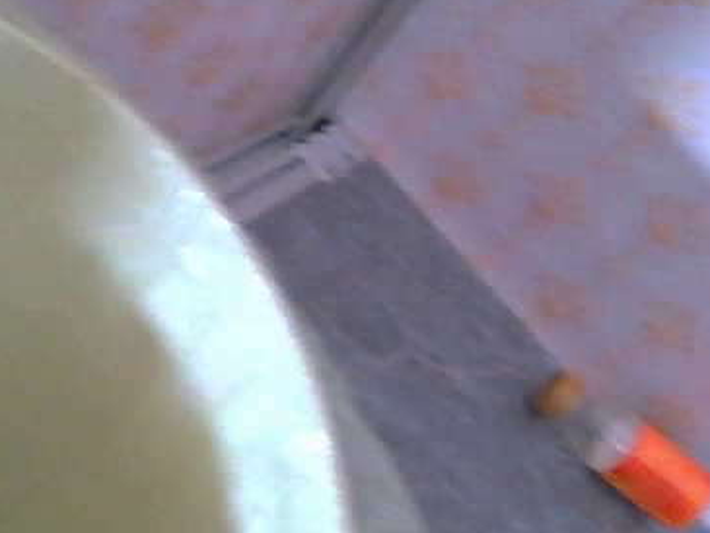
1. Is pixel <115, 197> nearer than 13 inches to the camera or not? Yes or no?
Yes.
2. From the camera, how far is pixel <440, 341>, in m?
0.638
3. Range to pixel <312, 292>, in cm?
59.3
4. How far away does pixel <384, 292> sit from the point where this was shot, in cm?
63.5
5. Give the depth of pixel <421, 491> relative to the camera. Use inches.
21.7
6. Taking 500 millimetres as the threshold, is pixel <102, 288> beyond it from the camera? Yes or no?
No.
